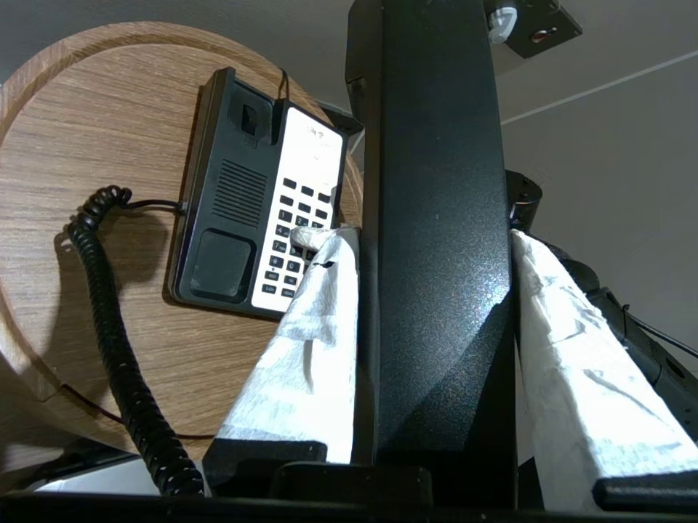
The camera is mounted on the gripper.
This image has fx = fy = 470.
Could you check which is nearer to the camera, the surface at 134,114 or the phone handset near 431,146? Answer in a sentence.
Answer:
The phone handset near 431,146 sits closer.
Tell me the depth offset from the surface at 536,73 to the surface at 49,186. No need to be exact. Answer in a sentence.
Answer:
My estimate is -404 mm.
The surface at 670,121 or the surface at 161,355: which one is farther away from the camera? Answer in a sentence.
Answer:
The more distant is the surface at 670,121.
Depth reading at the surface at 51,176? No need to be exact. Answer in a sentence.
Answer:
The depth is 382 mm.
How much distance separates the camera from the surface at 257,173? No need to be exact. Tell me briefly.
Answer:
461 mm.
